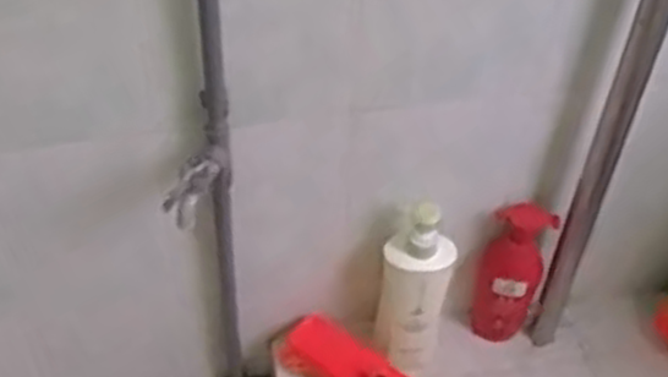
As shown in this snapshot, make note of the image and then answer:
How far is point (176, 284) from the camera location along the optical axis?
1.14 meters

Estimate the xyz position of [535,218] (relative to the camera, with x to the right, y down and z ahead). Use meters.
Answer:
(0.234, 0.034, 1.142)

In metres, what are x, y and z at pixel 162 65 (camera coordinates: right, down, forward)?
(-0.169, -0.121, 0.911)

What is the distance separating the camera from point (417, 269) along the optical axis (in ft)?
3.69

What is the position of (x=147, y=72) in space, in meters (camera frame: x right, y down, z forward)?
(-0.185, -0.115, 0.918)

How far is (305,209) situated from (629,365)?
0.50 m

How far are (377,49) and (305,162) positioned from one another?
0.513 ft

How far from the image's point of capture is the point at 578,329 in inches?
52.24

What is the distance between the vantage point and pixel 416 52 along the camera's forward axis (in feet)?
3.22

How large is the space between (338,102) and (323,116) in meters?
0.02

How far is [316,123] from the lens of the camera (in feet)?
3.34

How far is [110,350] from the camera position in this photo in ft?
4.13

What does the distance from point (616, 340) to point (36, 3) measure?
877mm

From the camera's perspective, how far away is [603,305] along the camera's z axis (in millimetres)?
1339

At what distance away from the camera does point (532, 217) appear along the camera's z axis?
1146mm

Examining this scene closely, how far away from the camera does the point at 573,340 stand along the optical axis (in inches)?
51.50

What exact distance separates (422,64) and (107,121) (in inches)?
13.09

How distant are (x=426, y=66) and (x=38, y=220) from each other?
457 mm
